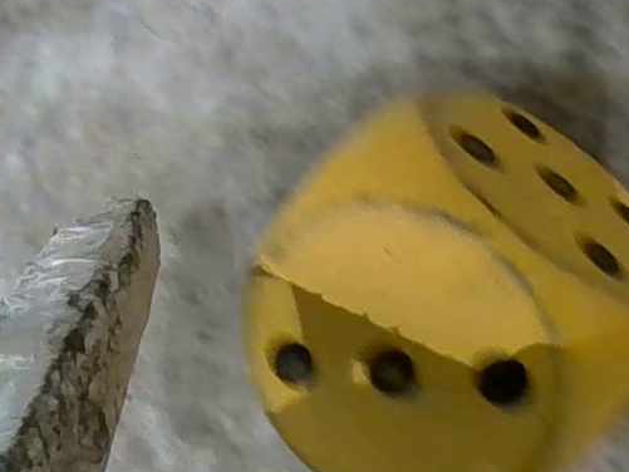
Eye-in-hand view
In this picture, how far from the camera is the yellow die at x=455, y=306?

9.3 centimeters

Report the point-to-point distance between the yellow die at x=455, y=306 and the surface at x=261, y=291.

2.8 centimeters

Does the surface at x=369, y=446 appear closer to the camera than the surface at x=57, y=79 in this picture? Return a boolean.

True

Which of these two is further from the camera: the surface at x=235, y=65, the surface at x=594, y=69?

The surface at x=235, y=65

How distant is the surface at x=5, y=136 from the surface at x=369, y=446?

12.8 centimeters

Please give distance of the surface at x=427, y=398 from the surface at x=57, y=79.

12.0 centimeters

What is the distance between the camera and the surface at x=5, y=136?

19.4 centimeters

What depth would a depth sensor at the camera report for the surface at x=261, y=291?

10.8 centimeters

